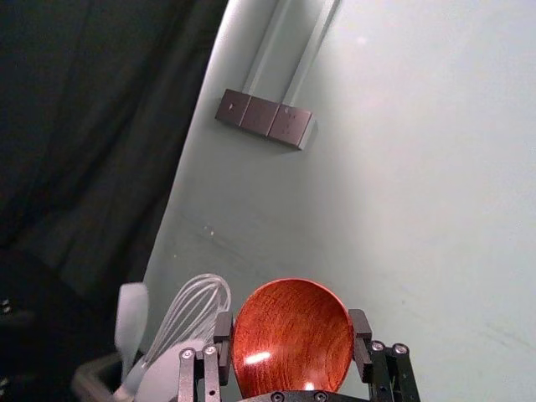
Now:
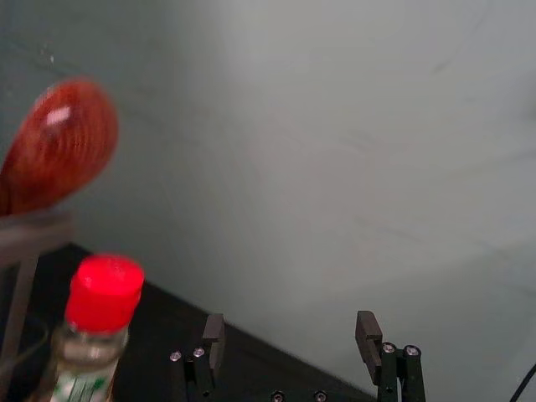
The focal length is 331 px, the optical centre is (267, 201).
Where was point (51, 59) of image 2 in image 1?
[211, 233]
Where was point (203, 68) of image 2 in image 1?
[339, 251]
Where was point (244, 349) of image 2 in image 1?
out of view
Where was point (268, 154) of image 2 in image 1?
[401, 337]
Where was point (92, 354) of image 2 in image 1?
out of view
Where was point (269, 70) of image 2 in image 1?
[401, 259]
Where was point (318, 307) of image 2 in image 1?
out of view
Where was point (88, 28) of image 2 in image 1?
[243, 212]
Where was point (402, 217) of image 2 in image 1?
out of view
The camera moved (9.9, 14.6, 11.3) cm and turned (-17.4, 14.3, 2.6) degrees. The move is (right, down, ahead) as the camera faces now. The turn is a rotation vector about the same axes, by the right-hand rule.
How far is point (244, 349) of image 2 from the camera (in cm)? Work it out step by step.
In image 1: out of view, so can't triangulate
Depth: about 37.9 cm
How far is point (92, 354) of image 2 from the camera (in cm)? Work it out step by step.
In image 1: out of view, so can't triangulate
Depth: about 15.6 cm
